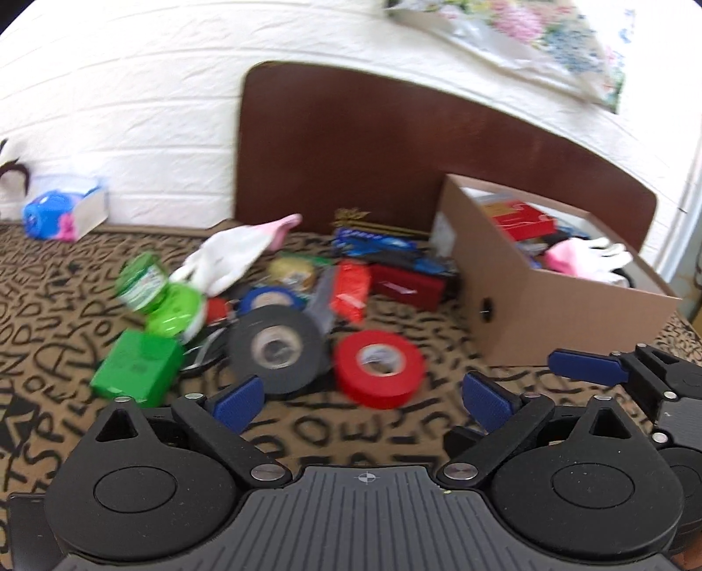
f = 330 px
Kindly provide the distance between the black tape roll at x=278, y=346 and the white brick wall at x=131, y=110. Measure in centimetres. 44.8
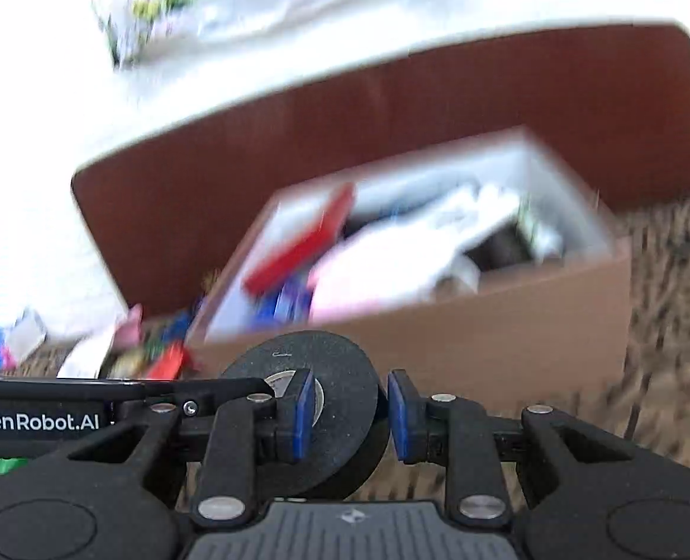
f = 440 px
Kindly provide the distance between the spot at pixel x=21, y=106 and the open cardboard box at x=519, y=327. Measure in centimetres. 72.3
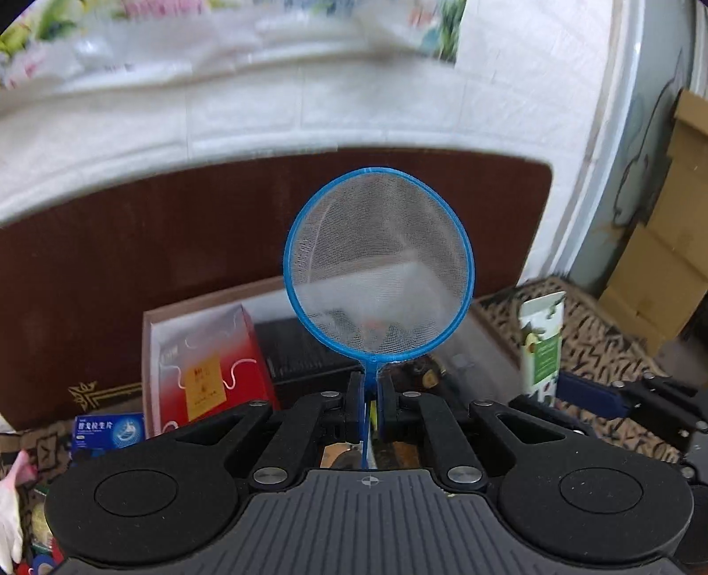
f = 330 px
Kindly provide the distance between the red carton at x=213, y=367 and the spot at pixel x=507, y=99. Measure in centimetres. 47.3
